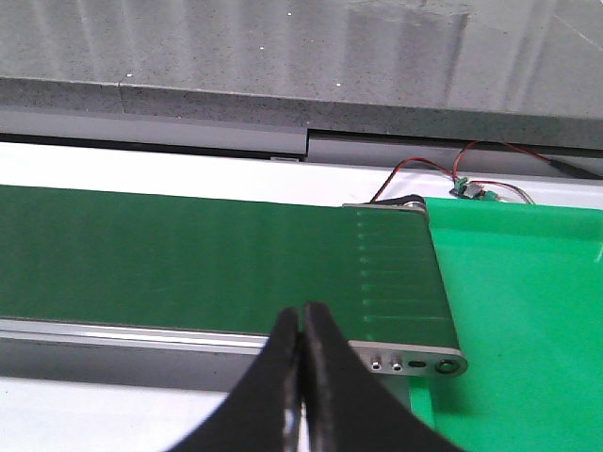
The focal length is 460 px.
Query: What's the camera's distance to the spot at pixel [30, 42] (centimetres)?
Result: 60.7 centimetres.
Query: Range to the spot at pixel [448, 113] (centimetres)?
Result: 51.6 centimetres.
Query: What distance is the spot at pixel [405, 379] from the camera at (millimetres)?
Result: 328 millimetres.
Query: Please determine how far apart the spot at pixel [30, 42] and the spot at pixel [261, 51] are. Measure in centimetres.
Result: 30.0 centimetres.
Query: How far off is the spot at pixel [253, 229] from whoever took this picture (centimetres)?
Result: 39.0 centimetres.
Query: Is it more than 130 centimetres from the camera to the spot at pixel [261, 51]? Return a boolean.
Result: False
